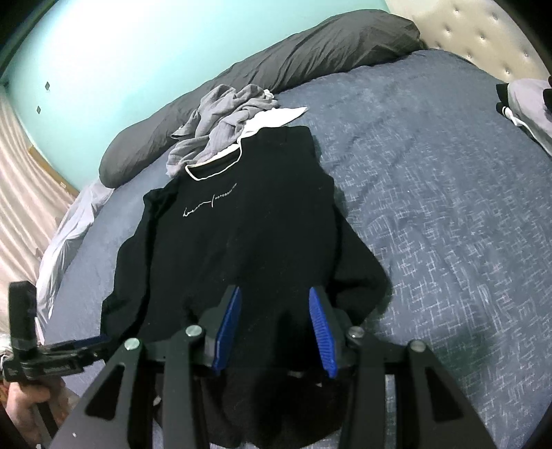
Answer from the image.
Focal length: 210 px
Q1. Looking at this photo, is pixel (426, 298) or pixel (173, 171) farther from where the picture was taken? Tell me briefly.
A1. I'd go with pixel (173, 171).

Q2. Camera-to-pixel (356, 102) range in mm? Tell me briefly.
A2. I'd estimate 417 mm.

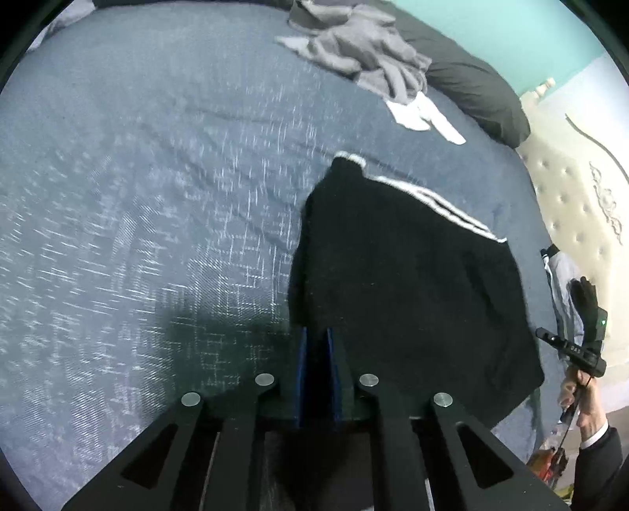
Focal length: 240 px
Q3. Looking at this photo, is pixel (519, 248) or pixel (303, 144) farther from where the picture was taken? Tell me briefly.
A3. I'd go with pixel (519, 248).

Q4. Camera-to-pixel (216, 99) range in mm? Tell me briefly.
A4. I'd estimate 200 mm.

